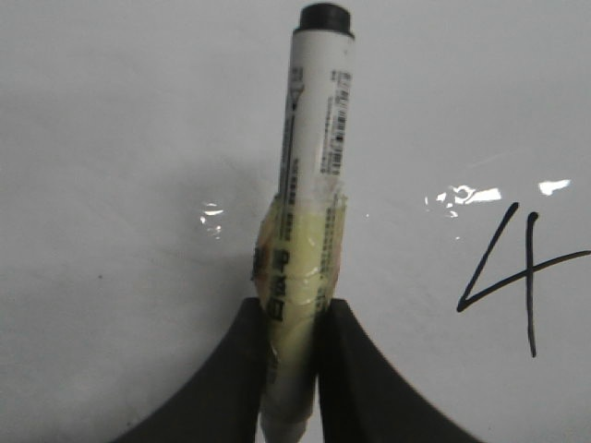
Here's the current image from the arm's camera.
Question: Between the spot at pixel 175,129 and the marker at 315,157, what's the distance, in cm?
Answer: roughly 7.8 centimetres

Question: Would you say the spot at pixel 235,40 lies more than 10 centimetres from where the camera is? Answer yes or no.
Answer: Yes.

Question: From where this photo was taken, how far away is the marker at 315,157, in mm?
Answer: It's 99 millimetres away.

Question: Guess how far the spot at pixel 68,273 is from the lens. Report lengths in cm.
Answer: That's 15.2 centimetres.

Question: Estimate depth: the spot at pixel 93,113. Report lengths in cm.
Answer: About 15.2 centimetres from the camera.

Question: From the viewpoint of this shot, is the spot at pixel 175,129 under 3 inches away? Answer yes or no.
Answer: No.

